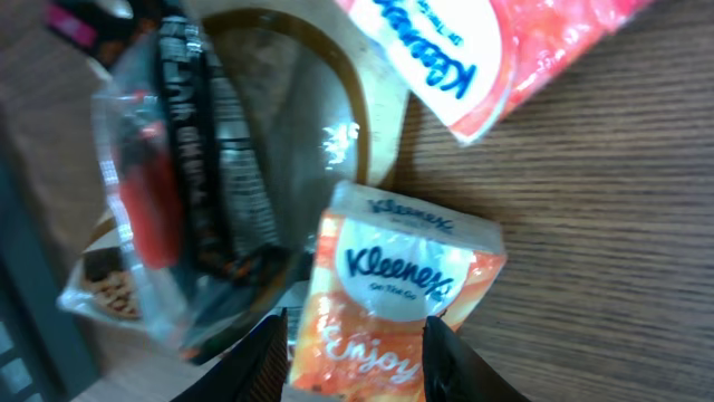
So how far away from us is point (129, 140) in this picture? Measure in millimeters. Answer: ~98mm
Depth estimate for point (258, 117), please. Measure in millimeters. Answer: ~112mm
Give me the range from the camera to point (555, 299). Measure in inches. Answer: ~4.6in
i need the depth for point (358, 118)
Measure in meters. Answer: ~0.117m
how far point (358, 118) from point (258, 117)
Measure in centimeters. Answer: ~3.2cm
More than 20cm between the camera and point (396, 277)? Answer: no
